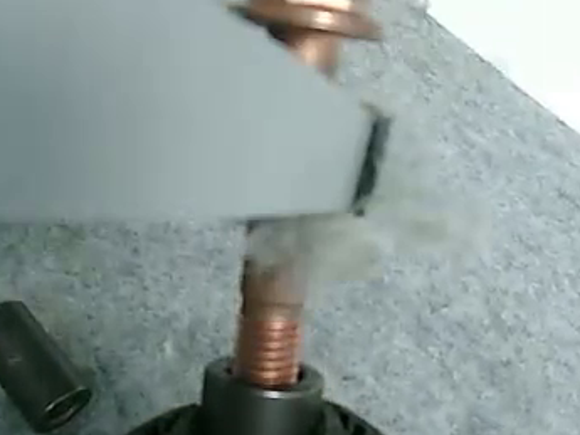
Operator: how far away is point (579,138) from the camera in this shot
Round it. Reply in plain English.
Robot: The scene depth at point (579,138) is 45 cm.
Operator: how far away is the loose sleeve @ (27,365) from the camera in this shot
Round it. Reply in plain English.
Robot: The scene depth at the loose sleeve @ (27,365) is 20 cm.
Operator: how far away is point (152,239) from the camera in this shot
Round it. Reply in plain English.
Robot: The scene depth at point (152,239) is 26 cm.
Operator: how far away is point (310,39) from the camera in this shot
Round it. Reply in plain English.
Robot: The scene depth at point (310,39) is 9 cm.
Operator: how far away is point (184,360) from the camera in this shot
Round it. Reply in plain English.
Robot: The scene depth at point (184,360) is 23 cm.
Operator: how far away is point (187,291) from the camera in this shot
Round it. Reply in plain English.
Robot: The scene depth at point (187,291) is 25 cm.
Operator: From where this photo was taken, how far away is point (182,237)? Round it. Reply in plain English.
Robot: Point (182,237) appears at a camera distance of 27 cm.
